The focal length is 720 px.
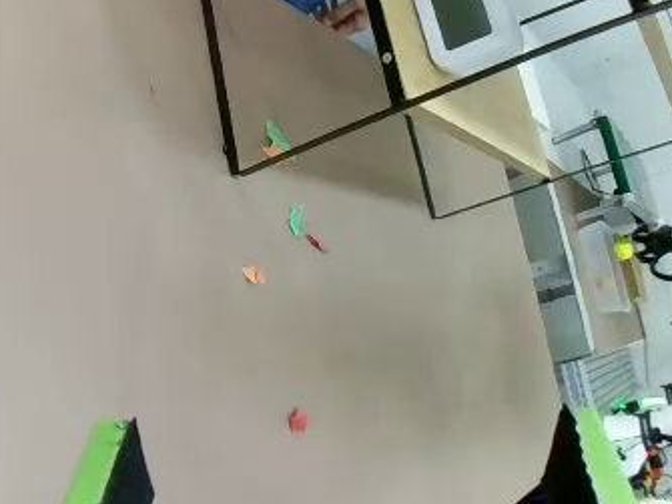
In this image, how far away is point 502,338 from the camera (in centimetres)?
100.9

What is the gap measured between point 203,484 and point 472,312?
57.8cm

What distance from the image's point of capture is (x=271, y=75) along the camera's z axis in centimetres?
65.7

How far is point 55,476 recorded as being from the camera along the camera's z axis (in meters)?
0.335

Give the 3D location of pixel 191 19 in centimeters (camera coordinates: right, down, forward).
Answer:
(-11.9, -19.2, 56.9)

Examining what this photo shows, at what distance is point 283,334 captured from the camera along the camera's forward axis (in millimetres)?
552

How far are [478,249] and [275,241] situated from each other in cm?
52.0

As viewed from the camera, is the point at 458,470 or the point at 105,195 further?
the point at 458,470

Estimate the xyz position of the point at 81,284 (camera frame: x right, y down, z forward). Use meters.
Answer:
(-0.144, 0.018, 0.390)

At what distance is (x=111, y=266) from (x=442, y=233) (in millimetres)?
581

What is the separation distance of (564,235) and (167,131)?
195.9 cm

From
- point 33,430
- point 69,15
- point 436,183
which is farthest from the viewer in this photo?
point 436,183

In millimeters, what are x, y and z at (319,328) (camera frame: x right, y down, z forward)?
(-13, 64, 601)

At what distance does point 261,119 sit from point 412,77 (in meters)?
0.169

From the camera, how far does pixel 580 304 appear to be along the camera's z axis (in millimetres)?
2215

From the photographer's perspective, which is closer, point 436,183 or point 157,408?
point 157,408

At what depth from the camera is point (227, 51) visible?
23.57 inches

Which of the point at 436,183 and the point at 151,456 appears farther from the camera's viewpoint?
the point at 436,183

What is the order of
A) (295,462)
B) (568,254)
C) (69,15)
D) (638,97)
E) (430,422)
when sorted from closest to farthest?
(69,15), (295,462), (430,422), (568,254), (638,97)

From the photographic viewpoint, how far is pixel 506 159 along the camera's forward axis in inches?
27.30

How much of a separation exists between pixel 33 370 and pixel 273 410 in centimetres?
20.6

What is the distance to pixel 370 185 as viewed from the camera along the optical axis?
0.771 metres

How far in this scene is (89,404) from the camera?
0.370 m
